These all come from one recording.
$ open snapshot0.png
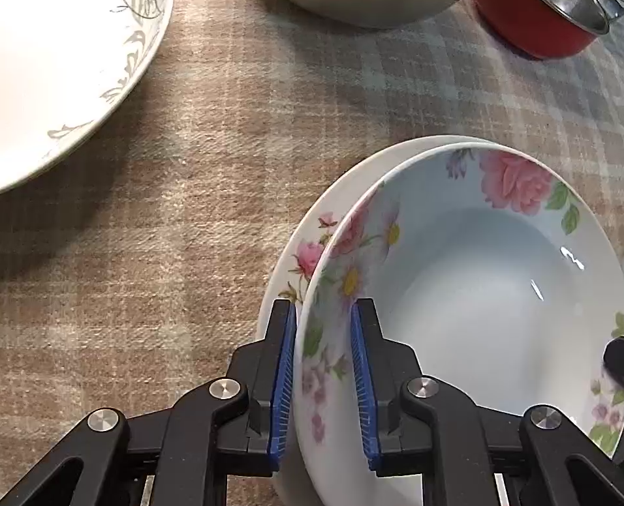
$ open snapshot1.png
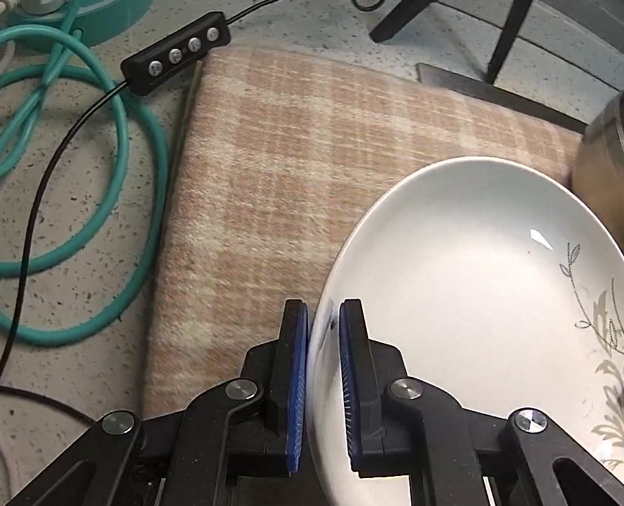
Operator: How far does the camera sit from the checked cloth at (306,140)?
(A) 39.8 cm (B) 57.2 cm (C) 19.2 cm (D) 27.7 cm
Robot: (C) 19.2 cm
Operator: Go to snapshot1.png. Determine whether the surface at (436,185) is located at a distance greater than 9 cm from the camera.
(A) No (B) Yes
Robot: (B) Yes
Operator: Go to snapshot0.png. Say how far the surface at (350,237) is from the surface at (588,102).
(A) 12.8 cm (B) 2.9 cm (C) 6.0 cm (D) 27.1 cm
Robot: (D) 27.1 cm
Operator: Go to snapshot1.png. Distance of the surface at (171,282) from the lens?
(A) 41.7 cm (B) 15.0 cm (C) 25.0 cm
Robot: (B) 15.0 cm
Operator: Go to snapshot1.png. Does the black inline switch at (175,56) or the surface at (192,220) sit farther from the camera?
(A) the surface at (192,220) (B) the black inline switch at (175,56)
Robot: (B) the black inline switch at (175,56)
